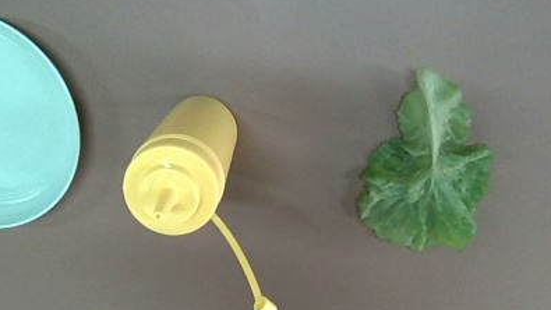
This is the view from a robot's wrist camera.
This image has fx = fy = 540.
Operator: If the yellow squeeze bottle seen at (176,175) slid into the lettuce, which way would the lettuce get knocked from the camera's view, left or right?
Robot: right
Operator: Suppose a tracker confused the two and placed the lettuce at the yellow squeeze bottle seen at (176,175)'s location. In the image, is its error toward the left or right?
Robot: left
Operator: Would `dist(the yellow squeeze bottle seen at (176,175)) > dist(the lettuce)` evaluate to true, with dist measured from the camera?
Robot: no
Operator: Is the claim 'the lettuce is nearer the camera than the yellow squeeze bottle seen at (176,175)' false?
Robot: yes
